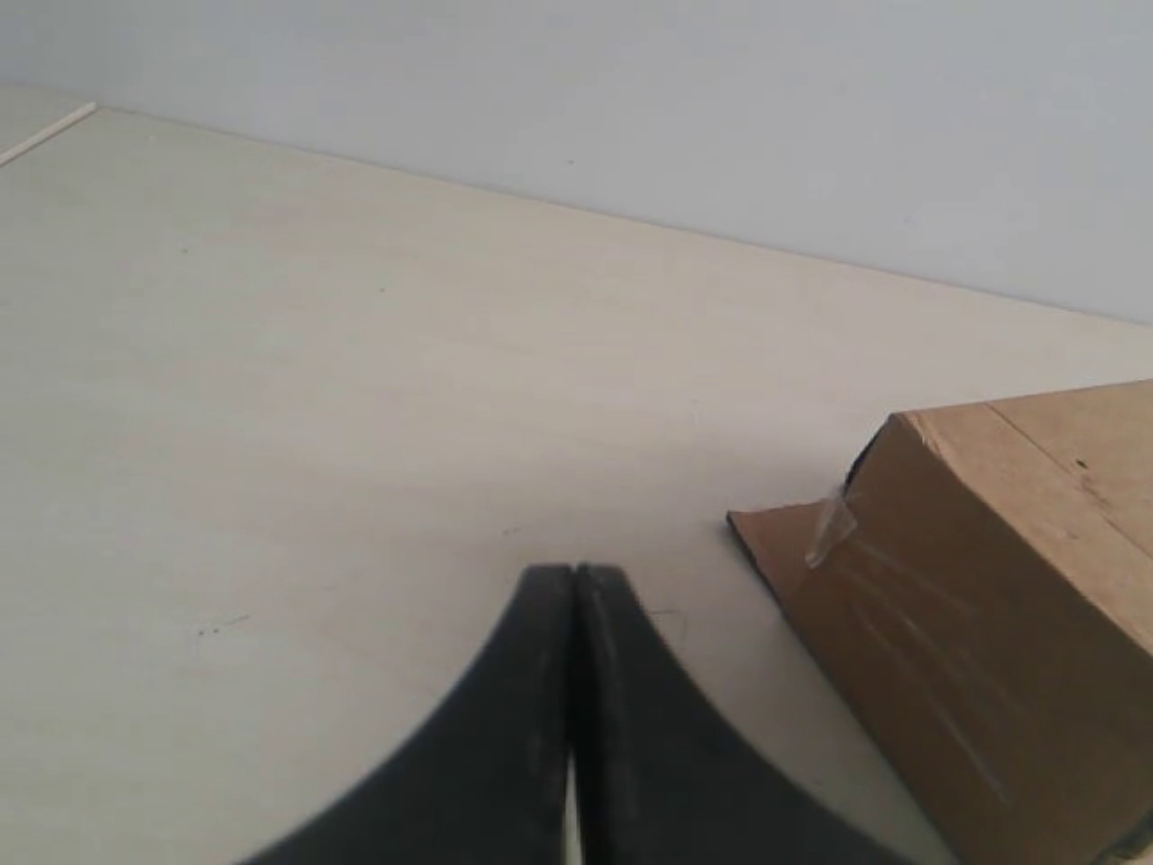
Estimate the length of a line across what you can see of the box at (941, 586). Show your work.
True size ≈ 14.1 cm
Edge pixels: (941, 409), (941, 829)
Size in the image = 829 − 409 = 420 px
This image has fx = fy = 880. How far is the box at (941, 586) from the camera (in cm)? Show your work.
Distance = focal length × true size / size in the image = 880 × 14.1 / 420 = 29.5 cm
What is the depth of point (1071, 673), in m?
0.255
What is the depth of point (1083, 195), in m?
0.645
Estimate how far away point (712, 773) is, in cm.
7.1
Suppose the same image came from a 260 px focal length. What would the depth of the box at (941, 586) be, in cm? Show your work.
Distance = focal length × true size / size in the image = 260 × 14.1 / 420 = 8.7 cm
